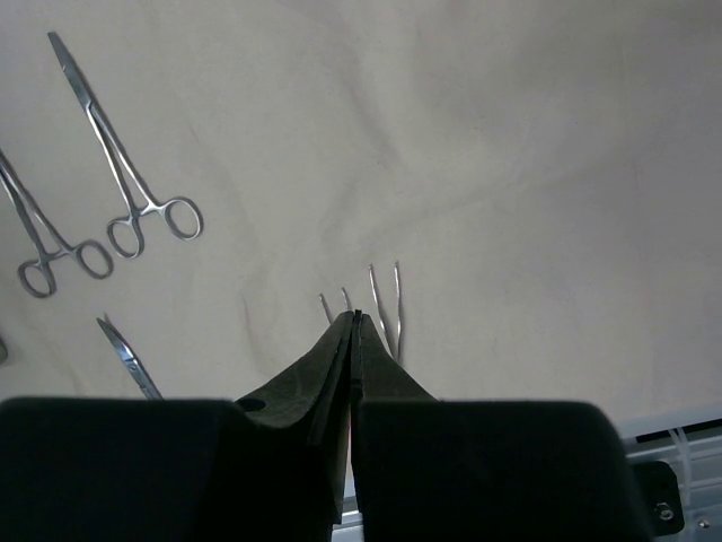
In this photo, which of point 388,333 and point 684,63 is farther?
point 388,333

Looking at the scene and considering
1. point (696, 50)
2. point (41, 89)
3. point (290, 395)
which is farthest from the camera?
point (41, 89)

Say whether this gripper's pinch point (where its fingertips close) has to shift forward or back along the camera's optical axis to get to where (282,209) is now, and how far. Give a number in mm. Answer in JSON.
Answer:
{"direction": "forward", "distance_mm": 136}

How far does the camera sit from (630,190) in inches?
10.35

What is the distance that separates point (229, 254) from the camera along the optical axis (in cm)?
30.1

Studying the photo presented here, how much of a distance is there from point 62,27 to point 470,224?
0.269 meters

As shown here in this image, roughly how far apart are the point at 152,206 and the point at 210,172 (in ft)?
0.158

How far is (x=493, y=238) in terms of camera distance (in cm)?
28.1

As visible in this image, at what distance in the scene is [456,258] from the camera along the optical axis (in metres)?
0.288

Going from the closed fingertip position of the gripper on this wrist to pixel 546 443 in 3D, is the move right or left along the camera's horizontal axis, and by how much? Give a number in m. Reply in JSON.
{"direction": "right", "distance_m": 0.018}

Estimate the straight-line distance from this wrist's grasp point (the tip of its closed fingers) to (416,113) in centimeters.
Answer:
15.7

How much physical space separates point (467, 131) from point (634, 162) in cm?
9.9

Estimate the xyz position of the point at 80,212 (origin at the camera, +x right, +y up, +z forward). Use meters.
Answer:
(-0.197, 0.038, 0.299)

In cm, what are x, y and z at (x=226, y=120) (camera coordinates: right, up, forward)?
(-8.7, 9.0, 26.8)

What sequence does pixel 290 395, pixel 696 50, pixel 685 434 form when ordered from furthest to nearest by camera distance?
pixel 685 434, pixel 696 50, pixel 290 395

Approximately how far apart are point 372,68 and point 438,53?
37 millimetres

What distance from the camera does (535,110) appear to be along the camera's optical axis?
251 millimetres

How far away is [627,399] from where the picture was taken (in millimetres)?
317

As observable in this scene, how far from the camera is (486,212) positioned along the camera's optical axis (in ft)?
0.903

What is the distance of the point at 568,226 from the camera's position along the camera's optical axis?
0.899ft

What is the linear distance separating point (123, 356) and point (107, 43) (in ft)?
0.720

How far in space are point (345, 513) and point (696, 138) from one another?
28.5 cm

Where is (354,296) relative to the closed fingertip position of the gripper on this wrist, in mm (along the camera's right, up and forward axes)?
(-5, 0, 155)

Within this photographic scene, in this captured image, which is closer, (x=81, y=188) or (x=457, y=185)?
(x=457, y=185)

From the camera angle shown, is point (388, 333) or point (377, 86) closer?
point (377, 86)

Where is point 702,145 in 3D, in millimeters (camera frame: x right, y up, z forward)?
(190, 71, 251)

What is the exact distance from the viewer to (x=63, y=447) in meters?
0.032
